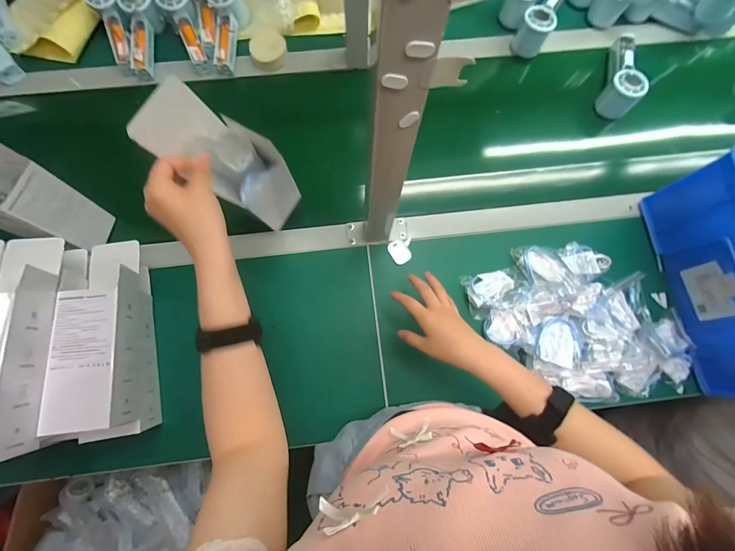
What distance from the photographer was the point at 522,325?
52.2cm

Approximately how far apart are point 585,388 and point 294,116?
2.374 ft

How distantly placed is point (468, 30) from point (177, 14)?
0.57 meters

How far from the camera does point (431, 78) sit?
0.754 ft

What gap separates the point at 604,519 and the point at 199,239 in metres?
0.37

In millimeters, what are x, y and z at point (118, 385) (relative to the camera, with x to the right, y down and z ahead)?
(-294, 131, 407)

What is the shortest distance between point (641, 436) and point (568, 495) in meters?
1.10

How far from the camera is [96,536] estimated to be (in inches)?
35.27

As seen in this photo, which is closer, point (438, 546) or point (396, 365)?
point (438, 546)

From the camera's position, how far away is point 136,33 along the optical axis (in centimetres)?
61.0

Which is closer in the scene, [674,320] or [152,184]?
[152,184]

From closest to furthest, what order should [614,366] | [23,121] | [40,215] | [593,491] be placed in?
[593,491] < [40,215] < [614,366] < [23,121]

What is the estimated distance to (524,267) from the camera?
1.804 feet

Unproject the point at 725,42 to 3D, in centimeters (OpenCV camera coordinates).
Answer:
(76.2, -49.5, 73.2)

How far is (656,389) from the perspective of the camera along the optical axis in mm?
526

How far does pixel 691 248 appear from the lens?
0.52m

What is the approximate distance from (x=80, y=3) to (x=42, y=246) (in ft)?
1.63

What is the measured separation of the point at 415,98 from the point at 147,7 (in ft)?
2.12

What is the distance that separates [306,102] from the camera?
69.8cm

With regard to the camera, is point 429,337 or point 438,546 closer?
point 438,546

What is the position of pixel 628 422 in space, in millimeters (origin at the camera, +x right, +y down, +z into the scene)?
(785, 443, 1035)

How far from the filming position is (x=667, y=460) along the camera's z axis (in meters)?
0.93

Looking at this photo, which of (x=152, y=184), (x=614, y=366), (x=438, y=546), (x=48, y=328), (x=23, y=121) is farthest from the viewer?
(x=23, y=121)
